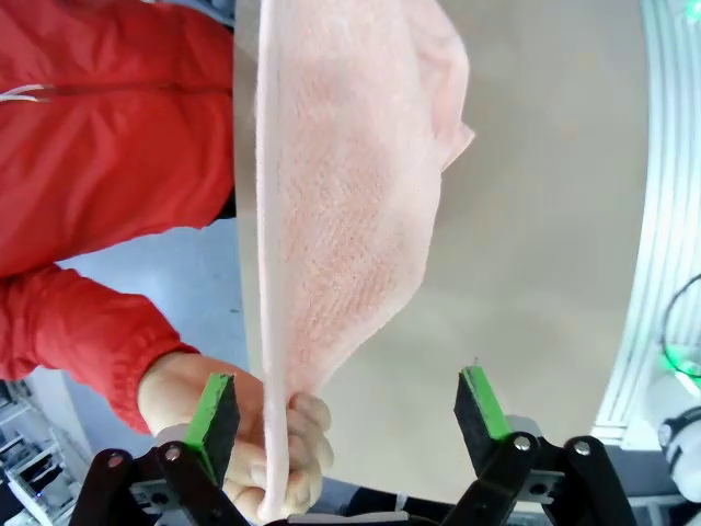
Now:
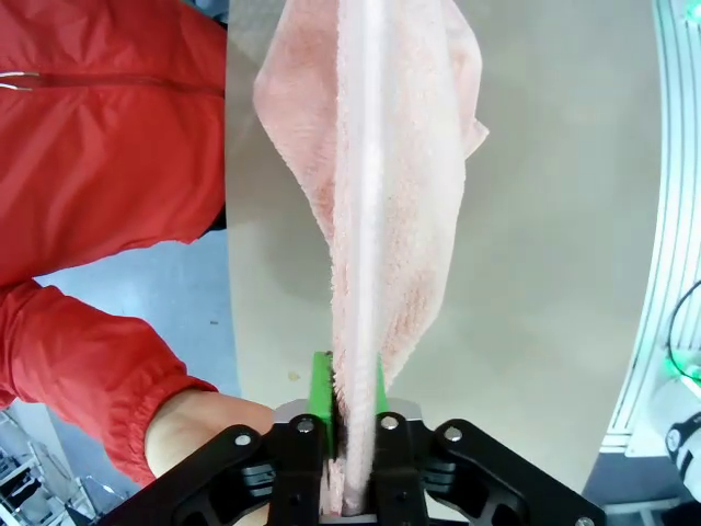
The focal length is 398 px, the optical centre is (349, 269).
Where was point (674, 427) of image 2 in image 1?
[666, 423]
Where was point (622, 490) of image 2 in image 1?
[631, 484]
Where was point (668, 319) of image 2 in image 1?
[663, 315]
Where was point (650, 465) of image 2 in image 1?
[656, 460]
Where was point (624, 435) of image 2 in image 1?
[620, 428]
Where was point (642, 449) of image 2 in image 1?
[637, 443]
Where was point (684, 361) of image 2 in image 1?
[679, 356]
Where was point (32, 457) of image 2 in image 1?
[54, 443]
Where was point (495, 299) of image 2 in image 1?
[483, 292]
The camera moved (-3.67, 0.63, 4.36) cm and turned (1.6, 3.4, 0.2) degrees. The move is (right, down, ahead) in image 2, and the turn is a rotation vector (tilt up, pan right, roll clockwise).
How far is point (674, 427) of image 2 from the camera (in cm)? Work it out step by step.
Match in image 1: (666, 423)
Lens distortion: too large to triangulate
Depth by eye ≈ 47.6 cm
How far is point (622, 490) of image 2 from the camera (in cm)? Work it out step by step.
Match in image 1: (631, 484)
Lens distortion: too large to triangulate
Depth by eye ≈ 146.6 cm
